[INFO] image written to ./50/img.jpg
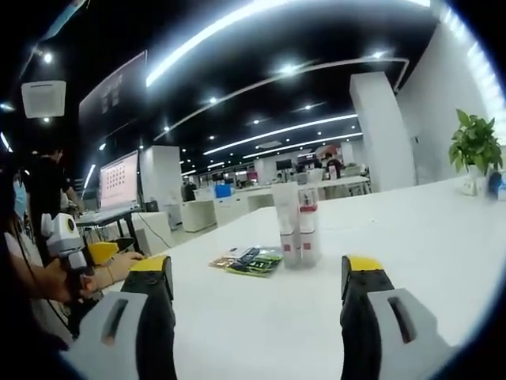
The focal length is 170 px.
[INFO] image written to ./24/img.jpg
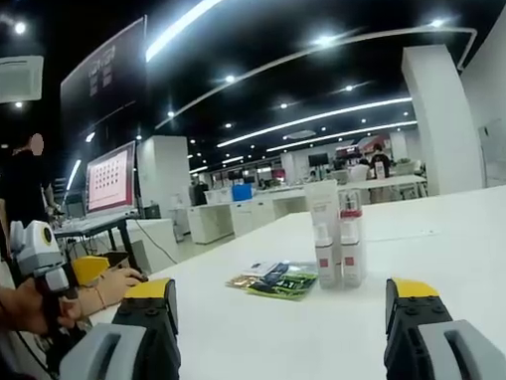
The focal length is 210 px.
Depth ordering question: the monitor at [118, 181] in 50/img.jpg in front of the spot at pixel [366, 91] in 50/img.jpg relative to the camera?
Yep.
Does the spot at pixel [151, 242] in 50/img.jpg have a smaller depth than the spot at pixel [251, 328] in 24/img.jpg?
Nope.
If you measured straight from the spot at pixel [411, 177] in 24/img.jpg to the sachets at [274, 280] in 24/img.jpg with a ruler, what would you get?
2.9 meters.
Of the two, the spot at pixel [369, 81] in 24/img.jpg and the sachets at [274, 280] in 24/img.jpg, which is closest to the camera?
The sachets at [274, 280] in 24/img.jpg.
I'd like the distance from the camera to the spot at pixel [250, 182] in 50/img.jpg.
5.3 meters.
